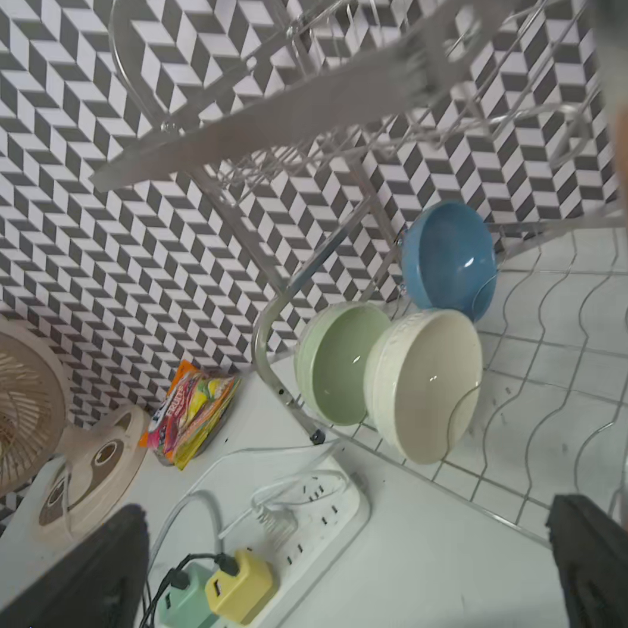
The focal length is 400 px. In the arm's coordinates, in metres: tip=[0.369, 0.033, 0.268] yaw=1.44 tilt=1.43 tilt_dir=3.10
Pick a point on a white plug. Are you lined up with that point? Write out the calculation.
White plug: at (274, 516)
Spot straight below the gripper: below the image
Error right in the image ≈ -0.190 m
Error up in the image ≈ 0.146 m
Image right, in the arm's axes = (cos(yaw), sin(yaw)) = (cos(1.44), sin(1.44)) = (0.130, 0.991)
Image up, in the arm's axes = (-sin(yaw), cos(yaw)) = (-0.991, 0.130)
Move = error right × image right + error up × image up = -0.190 × (0.130, 0.991) + 0.146 × (-0.991, 0.130) = (-0.169, -0.169) m
Target = tip + move = (0.369, 0.033) + (-0.169, -0.169) = (0.200, -0.136) m
Length of the move = √((-0.169)² + (-0.169)²) = 0.239 m
Lined up (within 0.02 m)? 0.239 ≥ 0.02, so no
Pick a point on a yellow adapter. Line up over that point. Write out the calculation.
Yellow adapter: at (240, 585)
Spot straight below the gripper: below the image
Error right in the image ≈ -0.186 m
Error up in the image ≈ 0.076 m
Image right, in the arm's axes = (cos(yaw), sin(yaw)) = (cos(1.44), sin(1.44)) = (0.130, 0.991)
Image up, in the arm's axes = (-sin(yaw), cos(yaw)) = (-0.991, 0.130)
Move = error right × image right + error up × image up = -0.186 × (0.130, 0.991) + 0.076 × (-0.991, 0.130) = (-0.099, -0.174) m
Target = tip + move = (0.369, 0.033) + (-0.099, -0.174) = (0.270, -0.141) m
Length of the move = √((-0.099)² + (-0.174)²) = 0.200 m
Lined up before the move (within 0.02 m)? 0.200 ≥ 0.02, so no
